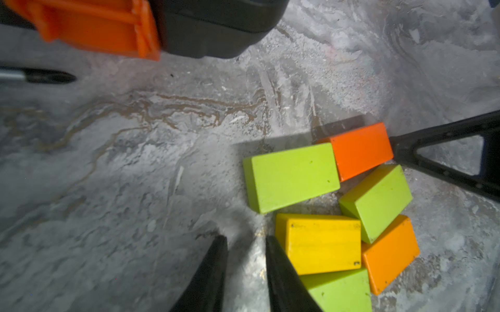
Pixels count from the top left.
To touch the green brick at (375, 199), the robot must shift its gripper nine centimetres right, zero centimetres up and three centimetres forward.
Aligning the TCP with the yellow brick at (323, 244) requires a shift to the right.
